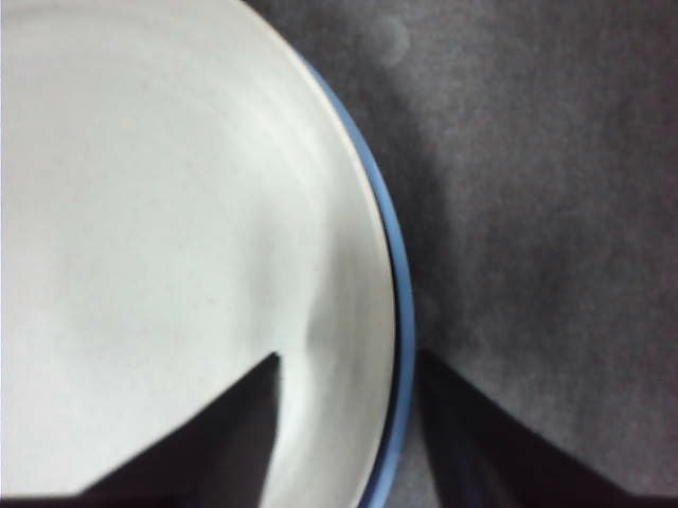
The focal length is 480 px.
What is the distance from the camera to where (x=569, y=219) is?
0.131 m

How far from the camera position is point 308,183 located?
0.456 ft

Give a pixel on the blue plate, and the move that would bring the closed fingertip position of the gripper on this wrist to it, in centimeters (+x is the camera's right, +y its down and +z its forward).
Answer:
(394, 265), offset (1.1, -2.7, -0.6)

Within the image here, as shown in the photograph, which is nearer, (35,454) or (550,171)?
(550,171)

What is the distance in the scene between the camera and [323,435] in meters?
0.133

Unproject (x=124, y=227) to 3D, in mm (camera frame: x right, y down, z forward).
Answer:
(-73, -8, 156)

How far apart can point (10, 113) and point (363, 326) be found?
0.470 feet

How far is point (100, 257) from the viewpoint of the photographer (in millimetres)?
158

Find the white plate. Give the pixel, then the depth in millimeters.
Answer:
(159,212), 154 millimeters

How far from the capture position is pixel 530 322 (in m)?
0.132

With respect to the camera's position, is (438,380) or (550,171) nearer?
(438,380)

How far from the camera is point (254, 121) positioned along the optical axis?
14.4 centimetres

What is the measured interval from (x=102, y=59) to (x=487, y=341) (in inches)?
5.88

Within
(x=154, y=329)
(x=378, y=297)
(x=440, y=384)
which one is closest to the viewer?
(x=440, y=384)

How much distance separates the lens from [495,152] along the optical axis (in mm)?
136

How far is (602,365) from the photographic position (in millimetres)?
127

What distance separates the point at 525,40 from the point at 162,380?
5.88 inches

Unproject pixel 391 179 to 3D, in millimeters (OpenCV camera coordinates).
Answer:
(13, -22, 142)

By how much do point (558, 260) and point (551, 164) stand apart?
27 millimetres
